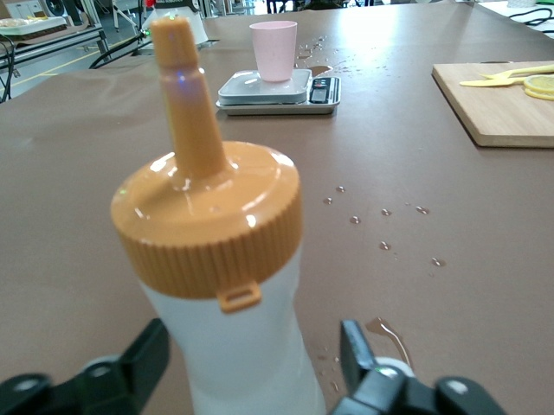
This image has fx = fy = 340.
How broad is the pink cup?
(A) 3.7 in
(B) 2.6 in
B
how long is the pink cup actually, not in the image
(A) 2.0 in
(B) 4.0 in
B
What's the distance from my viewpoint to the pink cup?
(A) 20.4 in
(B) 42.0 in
A
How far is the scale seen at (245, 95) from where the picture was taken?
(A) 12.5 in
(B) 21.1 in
B
